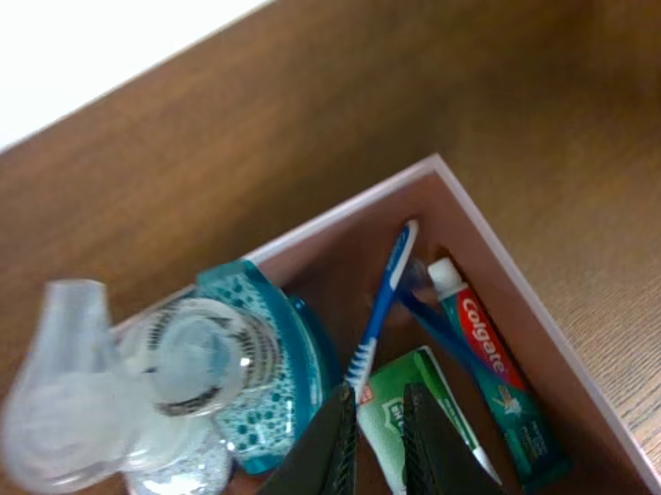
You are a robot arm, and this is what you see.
[request] Distance of the green packet at [415, 369] from the gripper fingertips?
[reply] Distance is 16.8 cm.
[request] In the tool frame, what's the up-or-down component of the offset to the toothpaste tube at [537, 454] from the tool axis?
[reply] Roughly 15.0 cm down.
[request] Forward distance along the tool axis, fingertips to the toothpaste tube at [537, 454]?
[reply] 11.0 cm or so.
[request] Lateral shift needed to align the end effector with the toothpaste tube at [537, 454]?
[reply] Roughly 9.0 cm right.
